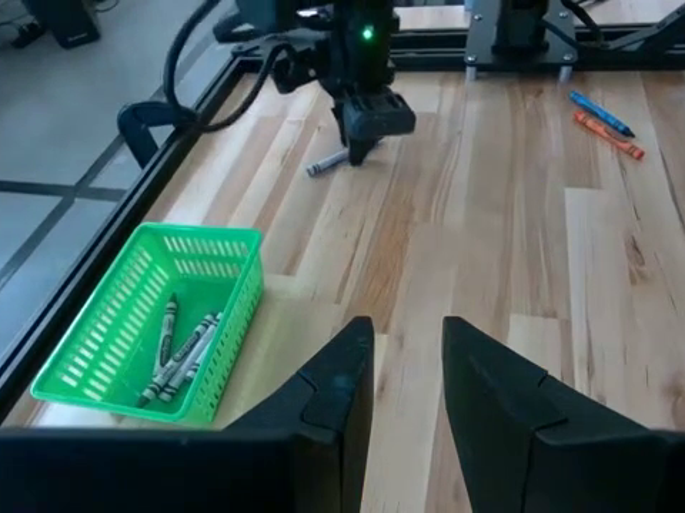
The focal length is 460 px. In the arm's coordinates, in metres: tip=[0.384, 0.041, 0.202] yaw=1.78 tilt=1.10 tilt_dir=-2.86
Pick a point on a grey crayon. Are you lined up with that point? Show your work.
Grey crayon: at (181, 355)
Where the gripper would land if lowered straight down: below the image
Error right in the image ≈ -0.181 m
Error up in the image ≈ 0.123 m
Image right, in the arm's axes = (cos(yaw), sin(yaw)) = (cos(1.78), sin(1.78)) = (-0.208, 0.978)
Image up, in the arm's axes = (-sin(yaw), cos(yaw)) = (-0.978, -0.208)
Move = error right · image right + error up · image up = -0.181 · (-0.208, 0.978) + 0.123 · (-0.978, -0.208) = (-0.083, -0.203) m
Target = tip + move = (0.384, 0.041) + (-0.083, -0.203) = (0.301, -0.162) m
Distance to move = √((-0.083)² + (-0.203)²) = 0.219 m
Lined up (within 0.02 m)? 0.219 ≥ 0.02, so no
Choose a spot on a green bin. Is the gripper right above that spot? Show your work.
Green bin: at (197, 262)
Where the gripper would land if lowered straight down: below the image
Error right in the image ≈ -0.184 m
Error up in the image ≈ 0.205 m
Image right, in the arm's axes = (cos(yaw), sin(yaw)) = (cos(1.78), sin(1.78)) = (-0.208, 0.978)
Image up, in the arm's axes = (-sin(yaw), cos(yaw)) = (-0.978, -0.208)
Move = error right · image right + error up · image up = -0.184 · (-0.208, 0.978) + 0.205 · (-0.978, -0.208) = (-0.162, -0.223) m
Target = tip + move = (0.384, 0.041) + (-0.162, -0.223) = (0.222, -0.182) m
Distance to move = √((-0.162)² + (-0.223)²) = 0.276 m
Lined up (within 0.02 m)? 0.276 ≥ 0.02, so no
